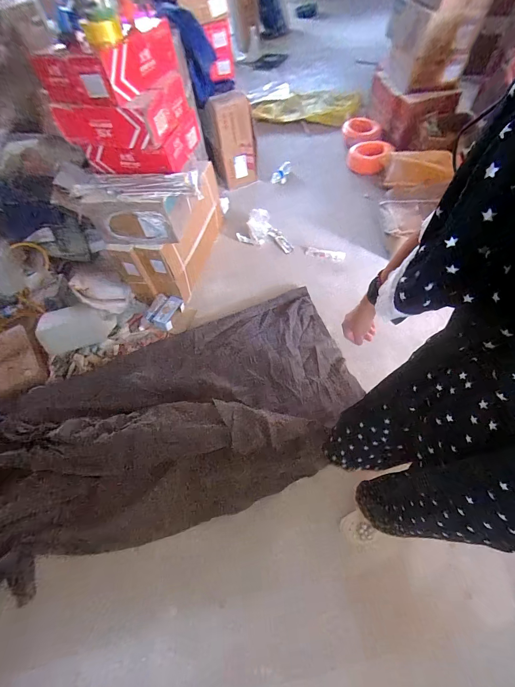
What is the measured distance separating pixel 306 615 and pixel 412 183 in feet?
7.19

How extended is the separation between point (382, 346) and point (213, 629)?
1291 millimetres

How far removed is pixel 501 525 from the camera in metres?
0.39

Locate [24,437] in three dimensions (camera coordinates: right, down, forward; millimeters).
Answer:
(-946, 384, 1223)

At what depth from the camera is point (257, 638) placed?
38.08 inches

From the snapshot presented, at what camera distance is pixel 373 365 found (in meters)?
1.43

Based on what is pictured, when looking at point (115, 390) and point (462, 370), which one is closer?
point (462, 370)

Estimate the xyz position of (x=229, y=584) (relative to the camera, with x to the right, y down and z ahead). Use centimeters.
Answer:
(-9.9, 84.3, 105.1)

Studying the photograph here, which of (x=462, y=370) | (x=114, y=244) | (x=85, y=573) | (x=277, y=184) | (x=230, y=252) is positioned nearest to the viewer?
(x=462, y=370)

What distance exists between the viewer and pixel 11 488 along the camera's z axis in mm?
1164

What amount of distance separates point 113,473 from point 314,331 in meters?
1.09

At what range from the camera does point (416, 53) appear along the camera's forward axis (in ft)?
5.54

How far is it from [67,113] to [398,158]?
1.82 meters

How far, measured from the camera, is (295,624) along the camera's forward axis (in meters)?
0.99

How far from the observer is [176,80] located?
111.8 cm

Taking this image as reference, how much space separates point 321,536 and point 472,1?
275.3 centimetres

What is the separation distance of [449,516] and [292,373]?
951mm

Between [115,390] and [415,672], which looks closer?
[415,672]

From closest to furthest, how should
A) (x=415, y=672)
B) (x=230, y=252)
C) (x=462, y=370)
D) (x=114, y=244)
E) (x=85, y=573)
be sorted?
(x=462, y=370) < (x=415, y=672) < (x=85, y=573) < (x=114, y=244) < (x=230, y=252)

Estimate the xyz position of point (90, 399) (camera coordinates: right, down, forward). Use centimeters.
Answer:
(-72.0, 24.2, 129.7)

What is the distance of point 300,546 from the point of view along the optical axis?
3.624 feet

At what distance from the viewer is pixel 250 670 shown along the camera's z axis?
3.000ft
